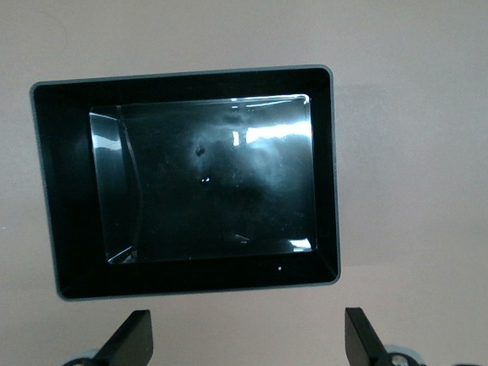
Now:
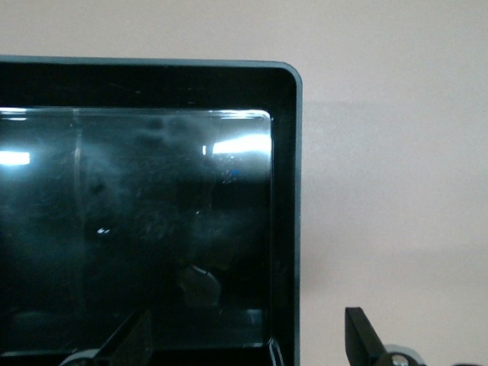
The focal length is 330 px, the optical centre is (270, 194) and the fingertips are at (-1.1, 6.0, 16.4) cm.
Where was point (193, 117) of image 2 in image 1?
[259, 101]
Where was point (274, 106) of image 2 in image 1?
[312, 91]
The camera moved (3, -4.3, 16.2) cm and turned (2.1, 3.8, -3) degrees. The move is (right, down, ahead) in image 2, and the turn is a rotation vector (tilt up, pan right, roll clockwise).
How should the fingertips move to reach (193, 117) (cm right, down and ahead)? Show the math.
Same point in image 1: (259, 101)
Lens distortion: small
Corrected for the turn = (259, 101) rotated by (-2.1, -3.8, 3) degrees = (242, 113)
Shift in x = 242 - 193 = 49 px
Pixels from centre = 242 - 270 = -28 px
Depth = (focal length × move right - pixels from centre × move ahead) / shift = (330 × 3 - (-28) × 16.2) / 49 = (990 - (-453.6)) / 49 = 1443.6 / 49 = 29.5 cm
Right of the camera = (x - centre x) × depth / focal length = (193 - 270) × 29.5 / 330 = -6.9 cm
Down from the camera = (y - centre y) × depth / focal length = (117 - 194) × 29.5 / 330 = -6.9 cm
Offset = (right, down, depth) - fingertips = (-6.9, -6.9, 29.5) - (-1.1, 6.0, 16.4) = (-5.8, -12.9, 13.1) cm
Would closing now pinch that exact spot? no
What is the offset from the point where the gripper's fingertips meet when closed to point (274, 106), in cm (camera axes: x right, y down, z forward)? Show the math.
Same point in image 1: (312, 91)
Lens distortion: small
Corrected for the turn = (312, 91) rotated by (-2.1, -3.8, 3) degrees = (295, 106)
Shift in x = 295 - 274 = 21 px
Pixels from centre = 295 - 270 = 25 px
Depth = (focal length × move right - pixels from centre × move ahead) / shift = (330 × 3 - 25 × 16.2) / 21 = (990 - 405) / 21 = 585 / 21 = 27.9 cm
Right of the camera = (x - centre x) × depth / focal length = (274 - 270) × 27.9 / 330 = 0.3 cm
Down from the camera = (y - centre y) × depth / focal length = (106 - 194) × 27.9 / 330 = -7.4 cm
Offset = (right, down, depth) - fingertips = (0.3, -7.4, 27.9) - (-1.1, 6.0, 16.4) = (1.4, -13.4, 11.5) cm
Would closing now pinch that exact spot? no
